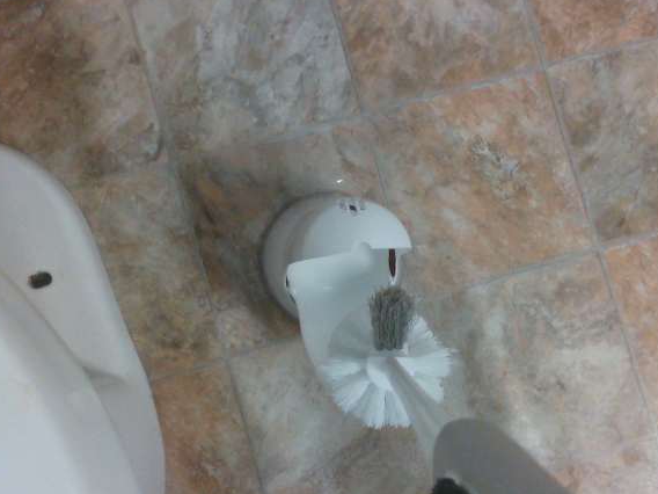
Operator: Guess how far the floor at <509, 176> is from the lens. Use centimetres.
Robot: 74.1 centimetres
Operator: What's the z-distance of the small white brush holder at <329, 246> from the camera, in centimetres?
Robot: 52.1 centimetres
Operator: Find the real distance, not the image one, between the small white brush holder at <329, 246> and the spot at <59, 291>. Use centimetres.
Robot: 28.8 centimetres
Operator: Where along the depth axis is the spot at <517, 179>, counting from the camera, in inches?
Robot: 29.2 inches
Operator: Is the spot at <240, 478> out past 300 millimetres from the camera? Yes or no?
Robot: Yes
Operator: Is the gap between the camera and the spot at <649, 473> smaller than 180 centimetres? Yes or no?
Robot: Yes
